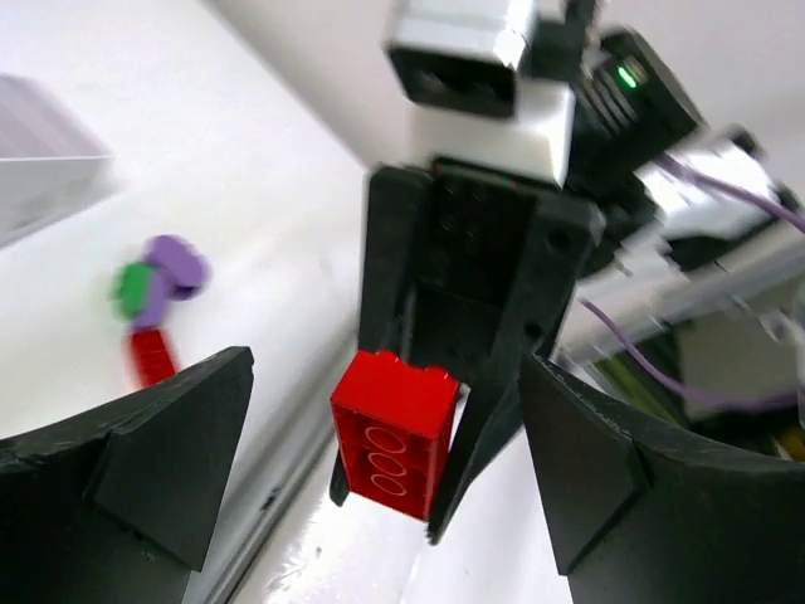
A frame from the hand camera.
Input: If the red lego at pixel (393, 408) were pushed straight away from the purple lego at pixel (171, 254), which way would it move from the camera's view, right or left?
A: right
B: left
Output: A
Input: If the wrist camera were rolled a half turn about its viewing axis before the shot, which side of the purple lego at pixel (171, 254) would the red lego at pixel (393, 408) appear on, right or left?
A: left
B: right
Output: A
Input: Would the red lego at pixel (393, 408) take up more of the picture if it were relocated to the purple lego at pixel (171, 254)'s position?
A: yes
B: no
Output: B
Input: If this photo were flipped upside down, would the purple lego at pixel (171, 254) appear below the red lego at pixel (393, 408)?
A: no
B: yes
Output: B
